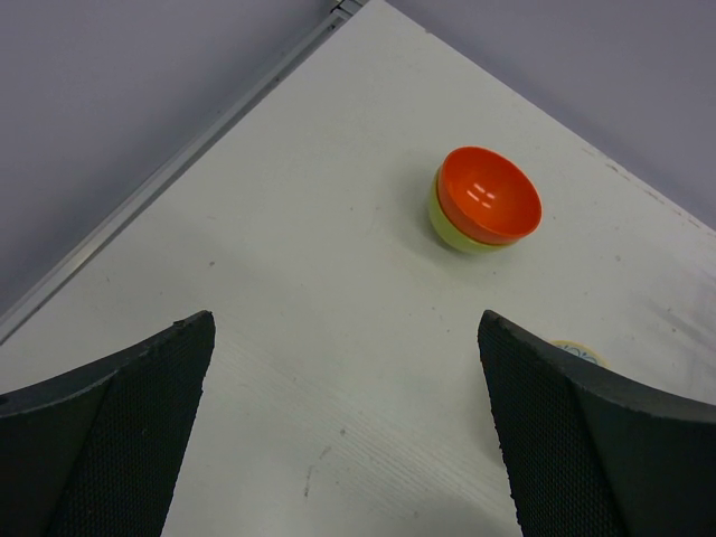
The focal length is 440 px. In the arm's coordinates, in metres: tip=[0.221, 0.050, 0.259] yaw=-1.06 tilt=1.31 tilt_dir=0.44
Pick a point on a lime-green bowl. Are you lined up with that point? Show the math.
Lime-green bowl: pixel (457, 237)
Spot straight below the gripper: (270, 429)
Gap right in the picture ≈ 0.160 m
Gap up in the picture ≈ 0.180 m
Picture right, in the arm's axes = (cos(yaw), sin(yaw)) = (cos(-1.06), sin(-1.06)) = (0.489, -0.872)
Picture up, in the arm's axes = (-sin(yaw), cos(yaw)) = (0.872, 0.489)
Move = gap right × picture right + gap up × picture up = 0.160 × (0.489, -0.872) + 0.180 × (0.872, 0.489) = (0.235, -0.052) m
Target = tip + move = (0.221, 0.050) + (0.235, -0.052) = (0.456, -0.002) m
Length of the move = √(0.235² + (-0.052)²) = 0.241 m
Lined up (within 0.02 m)? 0.241 ≥ 0.02, so no
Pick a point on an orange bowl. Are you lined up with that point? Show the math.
Orange bowl: pixel (489, 192)
Spot straight below the gripper: (270, 429)
Gap right in the picture ≈ 0.203 m
Gap up in the picture ≈ 0.240 m
Picture right, in the arm's axes = (cos(yaw), sin(yaw)) = (cos(-1.06), sin(-1.06)) = (0.489, -0.872)
Picture up, in the arm's axes = (-sin(yaw), cos(yaw)) = (0.872, 0.489)
Move = gap right × picture right + gap up × picture up = 0.203 × (0.489, -0.872) + 0.240 × (0.872, 0.489) = (0.309, -0.060) m
Target = tip + move = (0.221, 0.050) + (0.309, -0.060) = (0.530, -0.010) m
Length of the move = √(0.309² + (-0.060)²) = 0.315 m
Lined up (within 0.02 m)? 0.315 ≥ 0.02, so no
